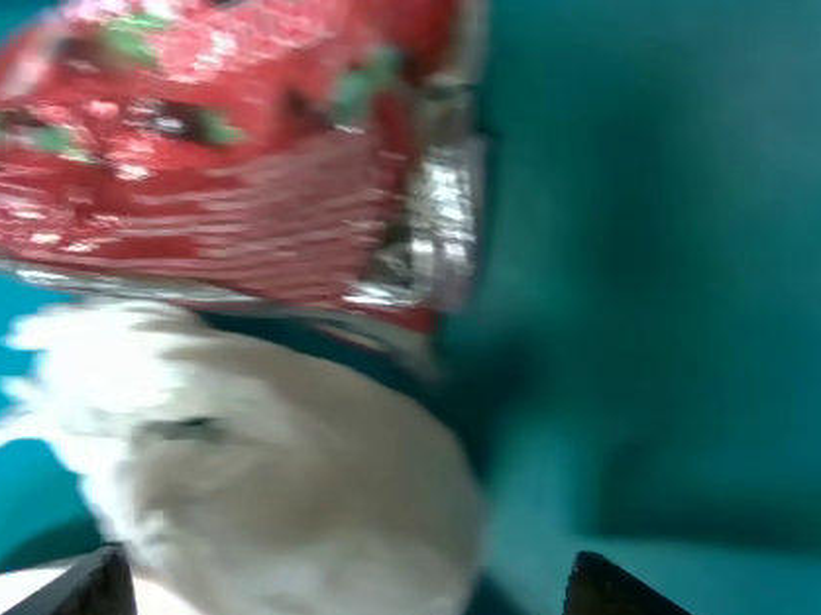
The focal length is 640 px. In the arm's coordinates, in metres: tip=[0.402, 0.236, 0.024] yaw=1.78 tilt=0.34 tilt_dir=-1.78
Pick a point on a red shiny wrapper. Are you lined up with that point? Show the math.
Red shiny wrapper: pixel (158, 136)
Where the gripper would land: (344, 585)
Error right in the picture ≈ -0.032 m
Error up in the picture ≈ 0.064 m
Picture right, in the arm's axes = (cos(yaw), sin(yaw)) = (cos(1.78), sin(1.78)) = (-0.208, 0.978)
Picture up, in the arm's axes = (-sin(yaw), cos(yaw)) = (-0.978, -0.208)
Move = error right × picture right + error up × picture up = -0.032 × (-0.208, 0.978) + 0.064 × (-0.978, -0.208) = (-0.056, -0.045) m
Goal = tip + move = (0.402, 0.236) + (-0.056, -0.045) = (0.346, 0.191) m
Length of the move = √((-0.056)² + (-0.045)²) = 0.072 m
Lined up (within 0.02 m)? 0.072 ≥ 0.02, so no
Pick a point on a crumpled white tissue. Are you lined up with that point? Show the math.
Crumpled white tissue: pixel (273, 492)
Where the gripper would land: (344, 585)
Error right in the picture ≈ -0.010 m
Error up in the picture ≈ 0.014 m
Picture right, in the arm's axes = (cos(yaw), sin(yaw)) = (cos(1.78), sin(1.78)) = (-0.208, 0.978)
Picture up, in the arm's axes = (-sin(yaw), cos(yaw)) = (-0.978, -0.208)
Move = error right × picture right + error up × picture up = -0.010 × (-0.208, 0.978) + 0.014 × (-0.978, -0.208) = (-0.012, -0.013) m
Goal = tip + move = (0.402, 0.236) + (-0.012, -0.013) = (0.390, 0.223) m
Length of the move = √((-0.012)² + (-0.013)²) = 0.018 m
Lined up (within 0.02 m)? 0.018 < 0.02, so yes
